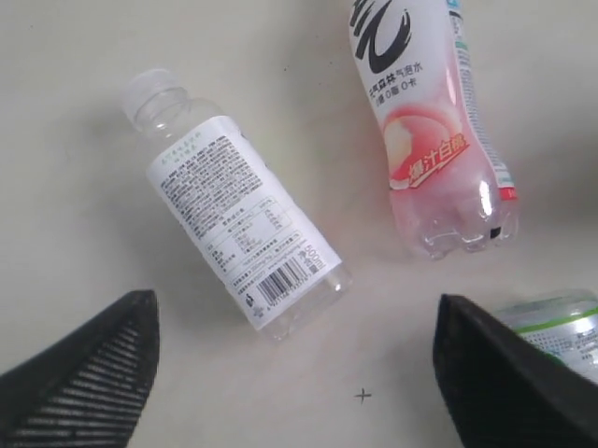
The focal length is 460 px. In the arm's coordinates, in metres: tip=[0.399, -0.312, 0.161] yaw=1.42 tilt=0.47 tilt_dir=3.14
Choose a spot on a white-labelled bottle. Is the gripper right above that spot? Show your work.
White-labelled bottle: pixel (271, 257)
Going straight down, the gripper lands at: (317, 288)
Gap right in the image: about -0.025 m
Gap up in the image: about 0.016 m
Image right, in the arm's axes = (cos(yaw), sin(yaw)) = (cos(1.42), sin(1.42)) = (0.150, 0.989)
Image up, in the arm's axes = (-sin(yaw), cos(yaw)) = (-0.989, 0.150)
Move = gap right * image right + gap up * image up = -0.025 * (0.150, 0.989) + 0.016 * (-0.989, 0.150) = (-0.020, -0.022) m
New position = tip + move = (0.399, -0.312) + (-0.020, -0.022) = (0.379, -0.334) m
Length of the move = sqrt((-0.020)^2 + (-0.022)^2) = 0.030 m
Lined up (within 0.02 m)? 0.030 >= 0.02, so no
